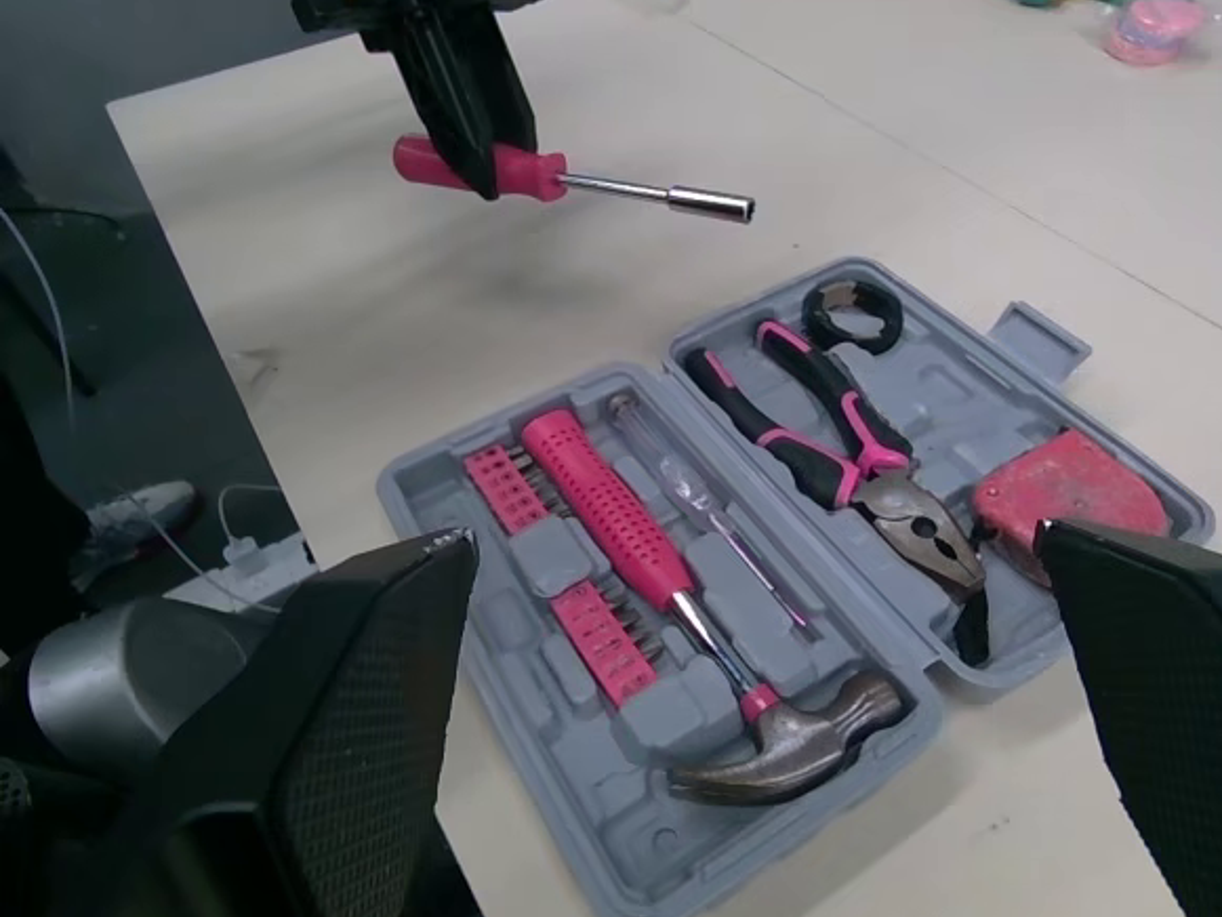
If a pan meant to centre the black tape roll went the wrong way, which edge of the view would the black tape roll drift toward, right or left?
right
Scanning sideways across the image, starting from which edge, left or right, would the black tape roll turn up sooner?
right
